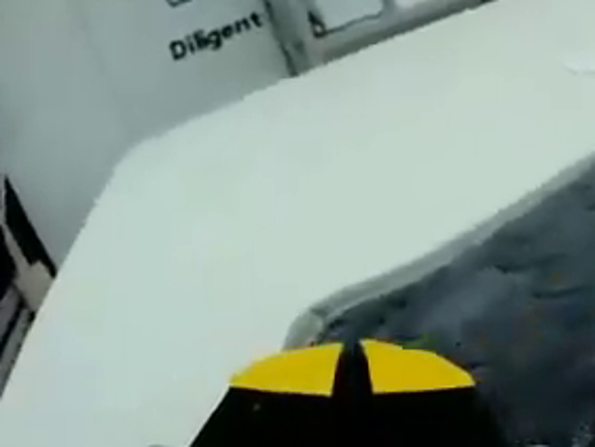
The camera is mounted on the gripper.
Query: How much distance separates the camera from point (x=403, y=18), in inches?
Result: About 79.8 in from the camera.
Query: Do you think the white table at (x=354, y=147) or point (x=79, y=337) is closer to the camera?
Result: That would be point (x=79, y=337).
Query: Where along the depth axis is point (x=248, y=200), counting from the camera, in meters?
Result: 0.337 m or so.
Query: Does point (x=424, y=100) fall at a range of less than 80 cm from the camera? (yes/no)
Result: Yes
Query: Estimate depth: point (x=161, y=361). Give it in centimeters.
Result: 19.8 cm from the camera.
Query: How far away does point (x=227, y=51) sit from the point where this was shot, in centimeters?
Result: Looks like 235.4 cm.
